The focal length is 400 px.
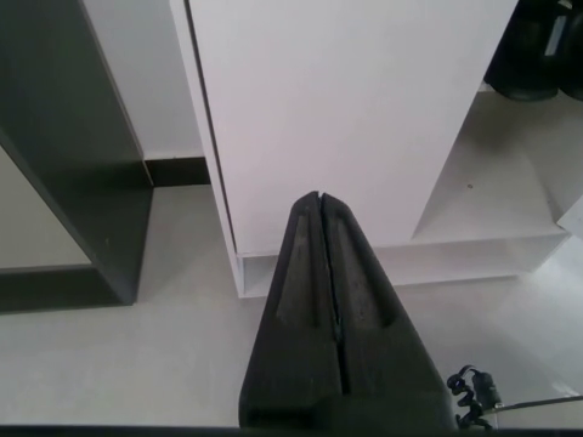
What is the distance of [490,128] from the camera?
0.636 metres

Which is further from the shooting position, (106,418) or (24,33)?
(106,418)

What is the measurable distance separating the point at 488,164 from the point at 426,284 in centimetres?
20.4

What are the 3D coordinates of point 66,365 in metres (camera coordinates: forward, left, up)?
(0.545, 0.315, -0.206)

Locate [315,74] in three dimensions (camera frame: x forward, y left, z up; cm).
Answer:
(32.1, -1.9, 11.6)

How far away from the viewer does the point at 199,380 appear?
53.7 centimetres

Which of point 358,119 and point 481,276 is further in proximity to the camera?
point 481,276

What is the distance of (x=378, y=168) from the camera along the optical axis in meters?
0.409

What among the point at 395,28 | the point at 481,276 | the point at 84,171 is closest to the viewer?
the point at 395,28

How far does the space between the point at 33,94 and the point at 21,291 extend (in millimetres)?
336

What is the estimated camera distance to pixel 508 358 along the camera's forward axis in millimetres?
563

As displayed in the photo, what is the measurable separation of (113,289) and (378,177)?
387 mm

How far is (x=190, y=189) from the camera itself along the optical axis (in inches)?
28.92

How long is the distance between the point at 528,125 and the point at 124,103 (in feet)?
2.000

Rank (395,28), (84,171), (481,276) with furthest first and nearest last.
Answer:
(481,276) > (84,171) > (395,28)

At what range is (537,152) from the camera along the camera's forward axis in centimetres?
57.3

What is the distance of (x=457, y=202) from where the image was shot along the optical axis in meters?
0.552

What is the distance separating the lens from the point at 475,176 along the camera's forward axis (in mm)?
579

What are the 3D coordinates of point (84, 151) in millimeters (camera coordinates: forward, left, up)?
(469, 247, 81)

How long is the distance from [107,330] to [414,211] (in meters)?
0.462

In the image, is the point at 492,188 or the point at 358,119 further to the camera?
the point at 492,188

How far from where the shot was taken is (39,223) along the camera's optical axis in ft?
1.390

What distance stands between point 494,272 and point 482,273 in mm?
20
